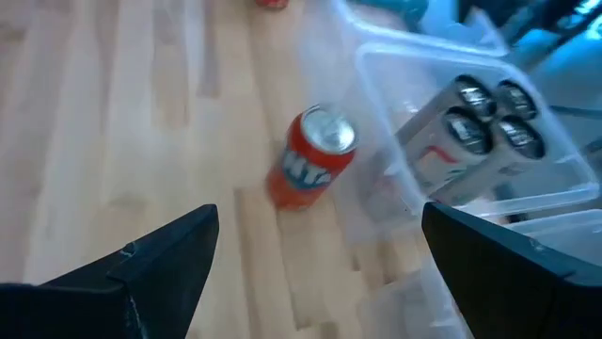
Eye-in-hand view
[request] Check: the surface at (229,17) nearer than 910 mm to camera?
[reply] yes
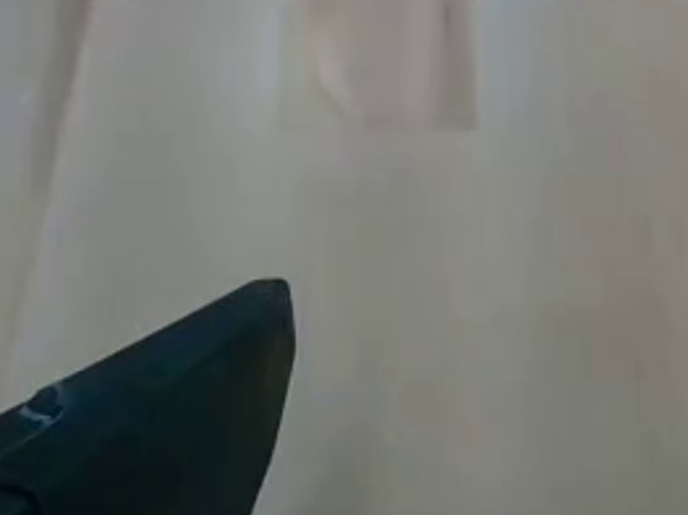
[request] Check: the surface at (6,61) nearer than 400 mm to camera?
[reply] yes
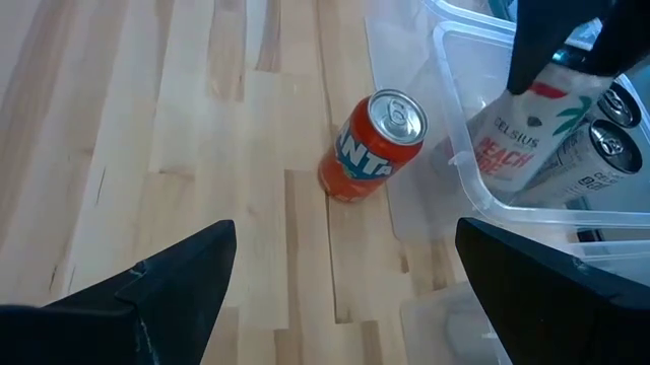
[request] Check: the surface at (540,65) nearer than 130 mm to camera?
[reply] no
